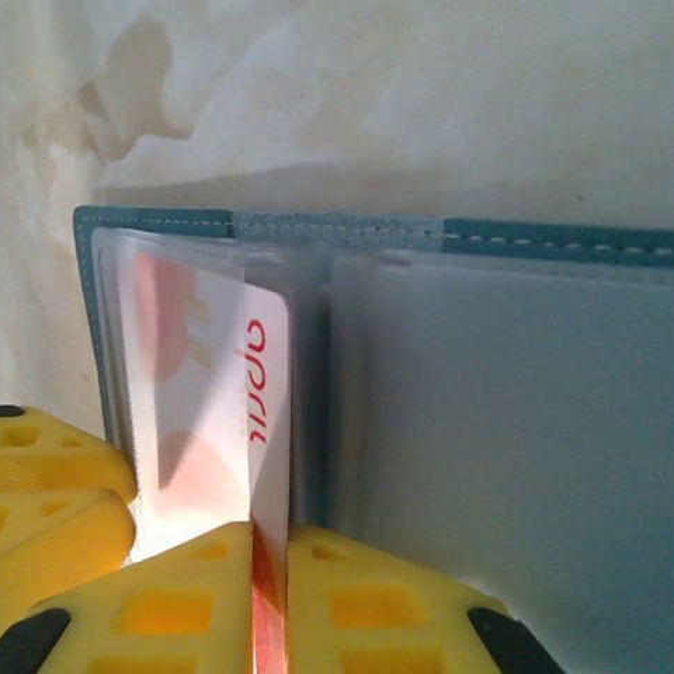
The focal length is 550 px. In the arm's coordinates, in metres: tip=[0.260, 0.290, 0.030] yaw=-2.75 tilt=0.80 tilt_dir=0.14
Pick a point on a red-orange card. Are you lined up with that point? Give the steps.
Red-orange card: at (225, 393)
Where the gripper would land if lowered vertically: (324, 517)
Offset right in the image ≈ -0.015 m
Offset up in the image ≈ 0.024 m
Image right, in the arm's axes = (cos(yaw), sin(yaw)) = (cos(-2.75), sin(-2.75)) = (-0.924, -0.382)
Image up, in the arm's axes = (-sin(yaw), cos(yaw)) = (0.382, -0.924)
Move = offset right · image right + offset up · image up = -0.015 · (-0.924, -0.382) + 0.024 · (0.382, -0.924) = (0.023, -0.016) m
Target = tip + move = (0.260, 0.290) + (0.023, -0.016) = (0.283, 0.274) m
Length of the move = √(0.023² + (-0.016)²) = 0.028 m
Lined up (within 0.02 m)? 0.028 ≥ 0.02, so no
